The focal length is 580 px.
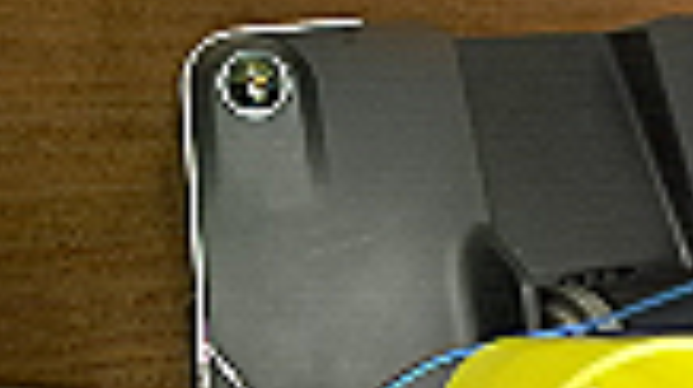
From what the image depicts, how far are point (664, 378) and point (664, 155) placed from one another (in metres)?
0.442

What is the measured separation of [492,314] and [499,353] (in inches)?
10.65

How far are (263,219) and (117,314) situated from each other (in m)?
0.321

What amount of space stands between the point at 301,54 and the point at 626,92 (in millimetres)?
316

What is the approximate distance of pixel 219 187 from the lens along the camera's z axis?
437 mm

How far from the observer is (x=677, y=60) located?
531 millimetres

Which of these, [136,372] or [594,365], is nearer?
[594,365]

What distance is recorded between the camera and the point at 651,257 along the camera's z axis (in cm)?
49.3

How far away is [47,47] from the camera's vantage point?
702 millimetres

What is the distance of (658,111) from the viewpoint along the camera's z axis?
20.65 inches

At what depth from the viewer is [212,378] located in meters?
0.398

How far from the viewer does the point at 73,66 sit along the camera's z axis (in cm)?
71.3

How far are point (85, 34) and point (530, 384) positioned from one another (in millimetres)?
730

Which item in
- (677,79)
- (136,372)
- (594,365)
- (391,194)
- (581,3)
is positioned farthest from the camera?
(581,3)

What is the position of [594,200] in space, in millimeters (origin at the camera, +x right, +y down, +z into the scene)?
(221, 6, 507)

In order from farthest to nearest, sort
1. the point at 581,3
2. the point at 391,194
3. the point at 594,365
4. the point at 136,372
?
the point at 581,3 > the point at 136,372 > the point at 391,194 > the point at 594,365

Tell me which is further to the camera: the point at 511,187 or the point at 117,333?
the point at 117,333

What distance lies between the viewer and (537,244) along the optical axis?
19.06 inches

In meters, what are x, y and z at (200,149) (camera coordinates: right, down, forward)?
(-0.110, -0.033, 0.444)

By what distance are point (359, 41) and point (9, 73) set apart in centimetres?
44.9

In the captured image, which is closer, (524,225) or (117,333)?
(524,225)

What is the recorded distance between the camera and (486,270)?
17.04 inches

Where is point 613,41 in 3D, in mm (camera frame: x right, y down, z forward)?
(264, -151, 571)
